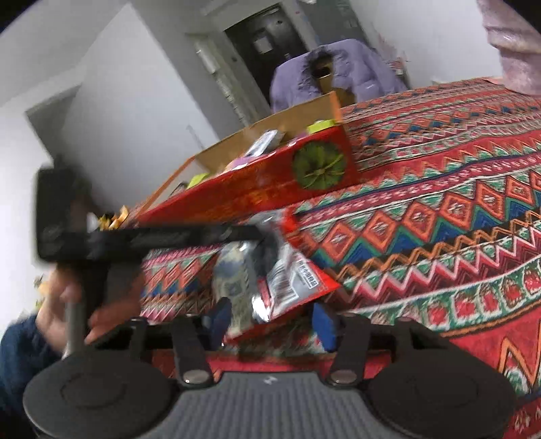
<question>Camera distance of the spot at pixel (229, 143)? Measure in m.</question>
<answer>about 0.478 m</answer>
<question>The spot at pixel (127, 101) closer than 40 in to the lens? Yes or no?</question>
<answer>no</answer>
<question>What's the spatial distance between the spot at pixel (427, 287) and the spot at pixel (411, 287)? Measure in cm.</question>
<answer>about 1.1 cm</answer>
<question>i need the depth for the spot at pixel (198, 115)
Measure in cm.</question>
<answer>about 247.5 cm</answer>
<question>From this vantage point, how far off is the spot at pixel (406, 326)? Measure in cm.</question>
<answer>about 8.0 cm</answer>
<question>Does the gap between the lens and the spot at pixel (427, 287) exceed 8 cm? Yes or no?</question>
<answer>yes</answer>
